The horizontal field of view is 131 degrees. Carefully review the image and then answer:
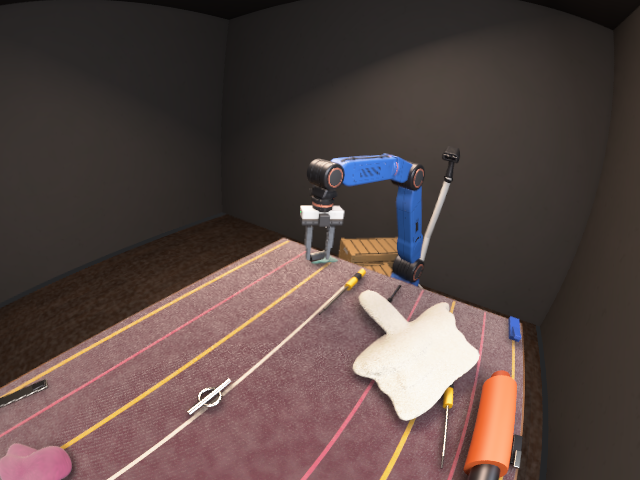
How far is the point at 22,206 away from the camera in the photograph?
4.656 ft

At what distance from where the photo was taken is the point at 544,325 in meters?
1.780

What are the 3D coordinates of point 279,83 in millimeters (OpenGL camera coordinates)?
(-416, 1609, -2539)

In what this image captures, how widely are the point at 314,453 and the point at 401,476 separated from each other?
7.65 inches

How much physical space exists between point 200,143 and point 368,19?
2.305m

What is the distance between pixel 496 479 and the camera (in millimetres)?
322

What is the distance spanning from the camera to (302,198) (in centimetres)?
285.8

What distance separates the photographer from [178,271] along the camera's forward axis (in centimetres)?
227.7

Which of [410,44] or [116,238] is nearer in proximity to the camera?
[410,44]

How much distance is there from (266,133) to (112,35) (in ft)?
6.563

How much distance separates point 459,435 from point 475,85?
2.157 m

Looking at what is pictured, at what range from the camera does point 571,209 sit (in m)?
1.506

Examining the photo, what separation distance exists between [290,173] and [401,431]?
2.625 meters

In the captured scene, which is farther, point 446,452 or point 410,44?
point 410,44

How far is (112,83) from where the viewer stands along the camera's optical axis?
182.7cm

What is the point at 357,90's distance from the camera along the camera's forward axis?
85.11 inches

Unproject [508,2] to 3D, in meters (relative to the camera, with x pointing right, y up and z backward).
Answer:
(1.426, 1.797, -1.205)

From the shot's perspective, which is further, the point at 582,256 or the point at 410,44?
the point at 410,44

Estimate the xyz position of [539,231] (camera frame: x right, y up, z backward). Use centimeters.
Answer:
(171.6, 6.6, -171.0)

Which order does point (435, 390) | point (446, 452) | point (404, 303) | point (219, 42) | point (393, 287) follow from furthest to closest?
1. point (219, 42)
2. point (393, 287)
3. point (404, 303)
4. point (435, 390)
5. point (446, 452)

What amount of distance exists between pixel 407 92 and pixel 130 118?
102.16 inches

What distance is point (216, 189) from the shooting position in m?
3.460

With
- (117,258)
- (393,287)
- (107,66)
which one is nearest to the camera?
(393,287)
